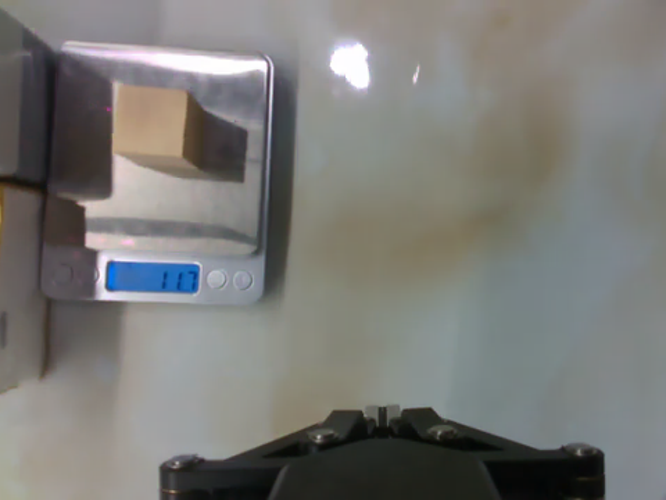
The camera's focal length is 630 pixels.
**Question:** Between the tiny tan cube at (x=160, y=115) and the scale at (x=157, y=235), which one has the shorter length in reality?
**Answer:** tiny tan cube

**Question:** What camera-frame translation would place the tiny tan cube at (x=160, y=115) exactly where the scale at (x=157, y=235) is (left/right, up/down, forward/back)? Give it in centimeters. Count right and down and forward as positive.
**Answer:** [-1.3, 5.1, 3.2]

